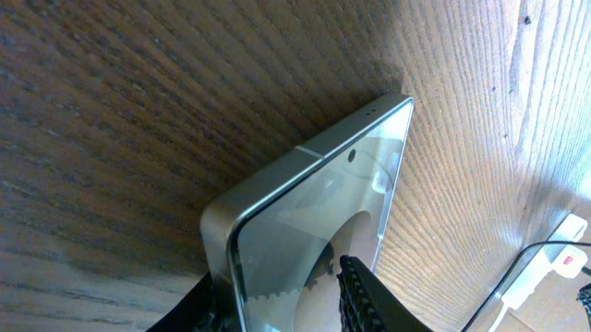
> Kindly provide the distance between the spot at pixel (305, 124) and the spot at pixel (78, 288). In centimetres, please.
7.2 cm
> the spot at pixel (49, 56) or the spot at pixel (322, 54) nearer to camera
The spot at pixel (49, 56)
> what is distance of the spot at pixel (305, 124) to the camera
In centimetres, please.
8.8 cm
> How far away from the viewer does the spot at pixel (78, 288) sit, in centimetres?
7.3 cm
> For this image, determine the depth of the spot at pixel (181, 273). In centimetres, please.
8.9 cm
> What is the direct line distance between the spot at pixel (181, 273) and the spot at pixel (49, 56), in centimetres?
6.4 cm
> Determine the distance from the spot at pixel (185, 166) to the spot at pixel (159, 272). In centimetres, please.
3.4 cm
